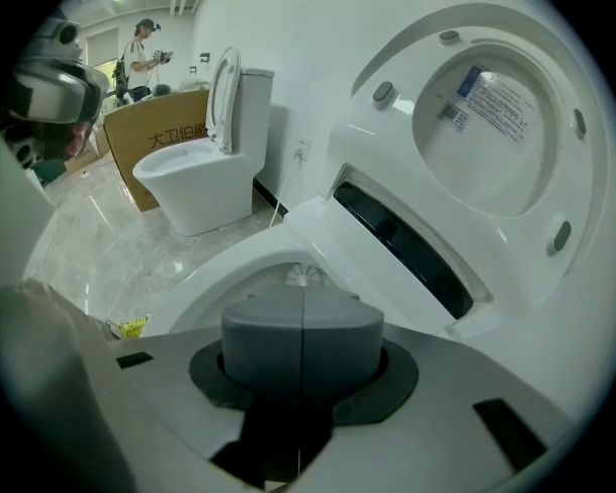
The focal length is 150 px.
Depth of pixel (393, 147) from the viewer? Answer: Around 163mm.
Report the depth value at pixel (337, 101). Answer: Around 362mm.
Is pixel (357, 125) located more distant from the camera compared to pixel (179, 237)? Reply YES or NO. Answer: NO.
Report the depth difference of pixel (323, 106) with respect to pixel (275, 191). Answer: Around -464mm.
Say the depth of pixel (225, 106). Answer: Around 381mm.
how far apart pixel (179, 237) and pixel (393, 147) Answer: Around 968mm.
